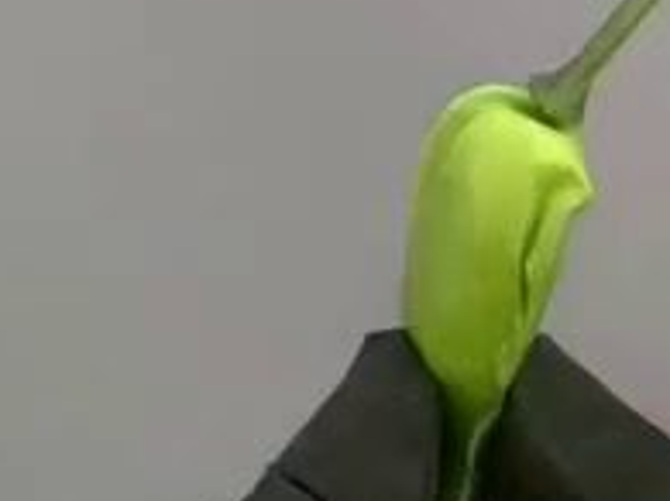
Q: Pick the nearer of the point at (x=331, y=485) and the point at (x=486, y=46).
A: point at (x=331, y=485)
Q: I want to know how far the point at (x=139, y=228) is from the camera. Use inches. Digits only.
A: 5.9
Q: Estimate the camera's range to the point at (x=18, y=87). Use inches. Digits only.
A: 5.6
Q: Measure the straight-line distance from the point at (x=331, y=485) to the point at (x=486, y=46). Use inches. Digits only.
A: 3.6
